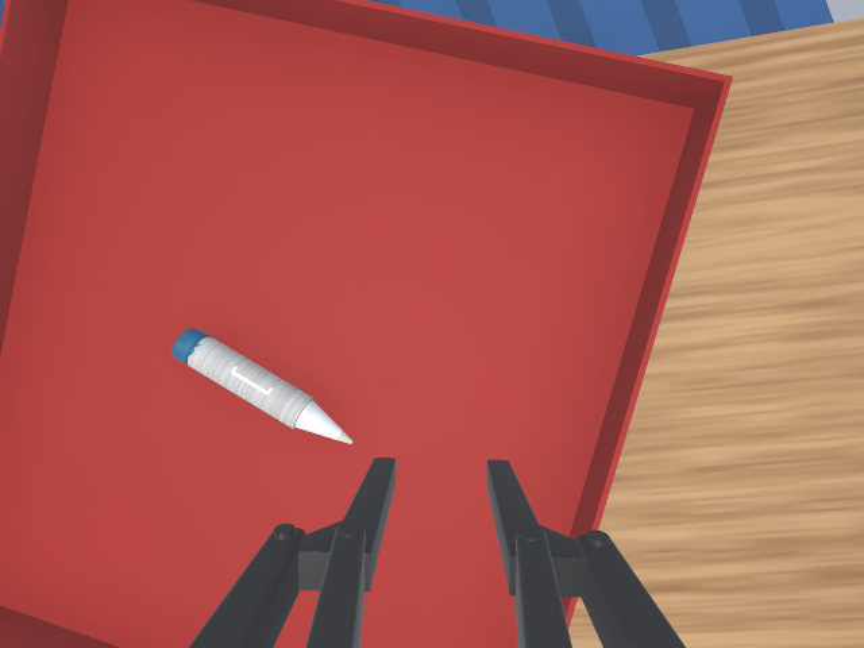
- Does the TCP fall short of the tray @ [339, 266] after 4 cm along its heading? Yes or no?
- yes
- How far does the TCP still need to travel forward to reach the level of the marker @ [254, 384] (cm)?
- 4.6 cm
- Given the wrist camera frame, should the end effector be moved up or down to point directly at the marker @ [254, 384]?
- up
